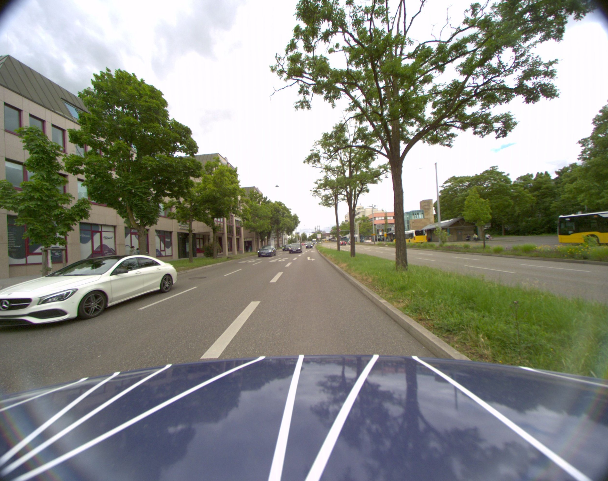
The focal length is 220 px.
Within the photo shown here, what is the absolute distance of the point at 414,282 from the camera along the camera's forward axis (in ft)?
21.8

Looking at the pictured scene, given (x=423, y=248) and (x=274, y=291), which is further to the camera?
(x=423, y=248)

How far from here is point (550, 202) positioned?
4777cm

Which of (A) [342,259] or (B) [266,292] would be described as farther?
(A) [342,259]

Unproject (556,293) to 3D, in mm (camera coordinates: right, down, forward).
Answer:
(7094, 1479, 6243)

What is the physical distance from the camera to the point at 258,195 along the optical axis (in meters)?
47.0

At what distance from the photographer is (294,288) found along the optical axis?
8.31 meters

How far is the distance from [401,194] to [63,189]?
1279 centimetres

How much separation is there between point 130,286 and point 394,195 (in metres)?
9.43

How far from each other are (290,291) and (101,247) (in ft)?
63.7

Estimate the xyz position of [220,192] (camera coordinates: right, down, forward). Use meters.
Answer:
(-7.32, -4.15, 19.41)

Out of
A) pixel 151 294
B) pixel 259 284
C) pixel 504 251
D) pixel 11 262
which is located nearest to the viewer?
pixel 151 294

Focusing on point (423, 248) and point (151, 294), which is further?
point (423, 248)

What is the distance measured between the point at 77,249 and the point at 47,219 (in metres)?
10.7

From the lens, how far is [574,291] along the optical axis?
21.0 feet

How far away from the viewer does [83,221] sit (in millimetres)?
8730

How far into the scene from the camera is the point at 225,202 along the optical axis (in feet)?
71.1

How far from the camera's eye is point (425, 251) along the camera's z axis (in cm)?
2710

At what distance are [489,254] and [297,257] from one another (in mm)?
17443

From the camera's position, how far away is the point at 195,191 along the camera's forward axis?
1953cm

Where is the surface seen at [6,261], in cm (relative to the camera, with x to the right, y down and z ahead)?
(-1683, 117, 1232)

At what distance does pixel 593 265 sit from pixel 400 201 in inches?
465

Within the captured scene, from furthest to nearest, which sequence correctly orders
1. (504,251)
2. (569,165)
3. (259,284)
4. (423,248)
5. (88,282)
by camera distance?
(569,165) > (423,248) > (504,251) > (259,284) > (88,282)
